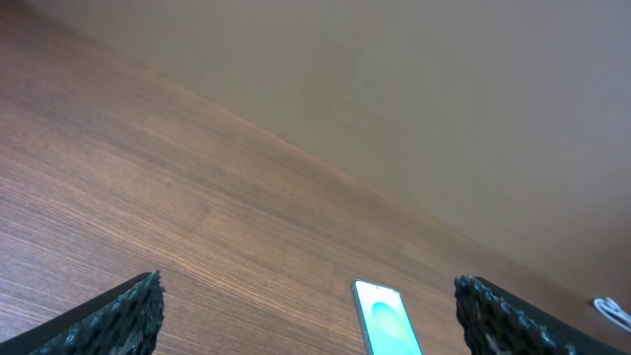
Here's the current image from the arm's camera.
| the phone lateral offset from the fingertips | 3.1 inches to the right |
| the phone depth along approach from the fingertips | 6.2 inches |
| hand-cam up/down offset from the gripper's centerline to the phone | 9.0 inches down |
